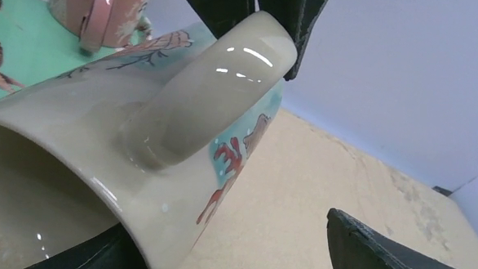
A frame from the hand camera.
### What side-to-side motion aligns the claw with the pink mug seen at column 100, row 6, in inches? Round it. Spell it out.
Five inches left

### What's the forward offset of the pink mug seen at column 100, row 6 from the fingertips along the tool axis, in inches? Round it. Spell it out.
Nine inches

